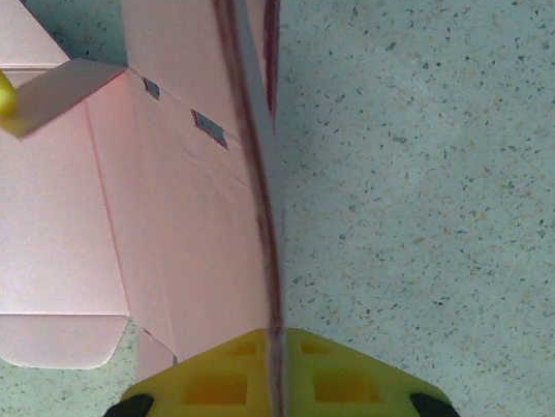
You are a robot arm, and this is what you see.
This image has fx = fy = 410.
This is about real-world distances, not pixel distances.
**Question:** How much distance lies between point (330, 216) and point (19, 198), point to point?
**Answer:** 168 mm.

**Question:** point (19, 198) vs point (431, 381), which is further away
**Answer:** Point (431, 381).

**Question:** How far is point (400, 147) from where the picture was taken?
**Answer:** 214 mm.

